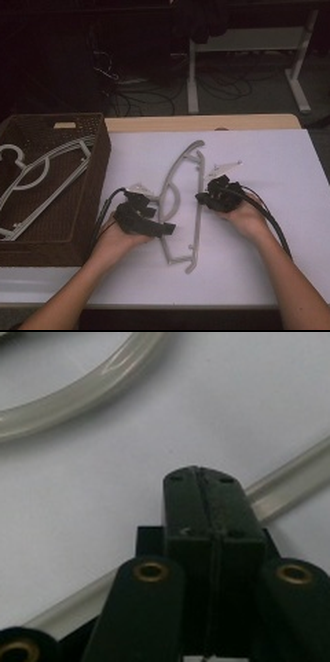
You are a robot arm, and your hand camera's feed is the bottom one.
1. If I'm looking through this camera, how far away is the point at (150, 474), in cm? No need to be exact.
13 cm.
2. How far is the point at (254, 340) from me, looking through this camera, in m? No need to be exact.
0.15 m.
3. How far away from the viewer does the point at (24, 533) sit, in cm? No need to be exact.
12 cm.
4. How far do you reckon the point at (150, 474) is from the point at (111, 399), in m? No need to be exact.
0.03 m.
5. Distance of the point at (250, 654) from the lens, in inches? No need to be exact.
3 in.
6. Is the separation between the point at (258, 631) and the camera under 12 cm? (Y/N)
Y.
